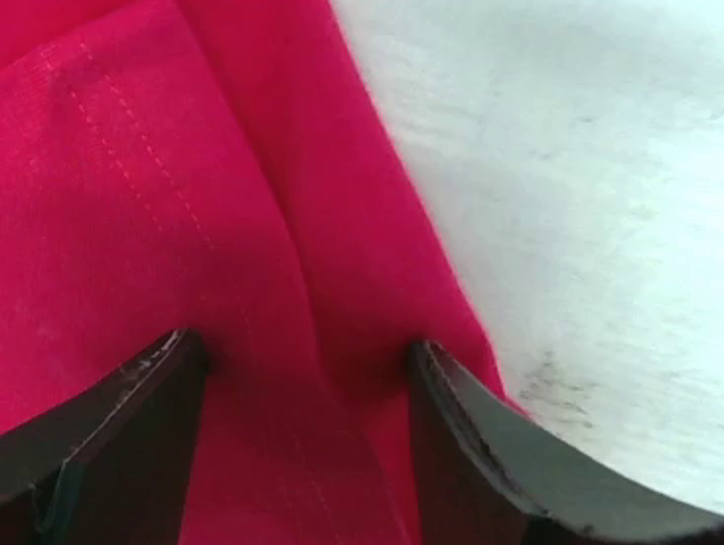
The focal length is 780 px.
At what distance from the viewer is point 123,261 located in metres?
0.144

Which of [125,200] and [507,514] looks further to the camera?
[125,200]

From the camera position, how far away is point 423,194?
5.95 inches

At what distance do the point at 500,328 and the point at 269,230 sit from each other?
0.052 meters

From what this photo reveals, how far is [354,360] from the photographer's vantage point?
0.152 meters

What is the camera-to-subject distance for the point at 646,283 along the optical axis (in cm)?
16.1

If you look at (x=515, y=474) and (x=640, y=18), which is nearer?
(x=515, y=474)

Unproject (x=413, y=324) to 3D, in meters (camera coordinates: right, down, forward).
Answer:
(0.010, 0.010, 0.151)

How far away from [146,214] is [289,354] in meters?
0.038

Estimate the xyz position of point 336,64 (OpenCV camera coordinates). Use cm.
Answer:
(-0.5, -3.8, 14.0)

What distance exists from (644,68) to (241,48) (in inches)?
3.01

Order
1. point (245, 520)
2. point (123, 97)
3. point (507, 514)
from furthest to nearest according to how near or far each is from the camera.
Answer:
point (245, 520)
point (123, 97)
point (507, 514)

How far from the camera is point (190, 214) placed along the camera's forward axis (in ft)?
0.465

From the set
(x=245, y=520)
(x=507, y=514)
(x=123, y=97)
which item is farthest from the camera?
(x=245, y=520)

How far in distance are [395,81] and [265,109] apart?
2.5cm

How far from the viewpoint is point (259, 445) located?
0.157 m

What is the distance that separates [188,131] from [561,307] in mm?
82

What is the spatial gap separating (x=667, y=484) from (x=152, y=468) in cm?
11.6

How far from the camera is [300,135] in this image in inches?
5.60

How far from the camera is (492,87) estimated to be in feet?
0.485

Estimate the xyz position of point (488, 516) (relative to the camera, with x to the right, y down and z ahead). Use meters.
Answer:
(0.012, 0.023, 0.075)

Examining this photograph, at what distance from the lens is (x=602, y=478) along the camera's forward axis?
0.272ft

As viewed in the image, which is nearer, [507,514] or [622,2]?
[507,514]
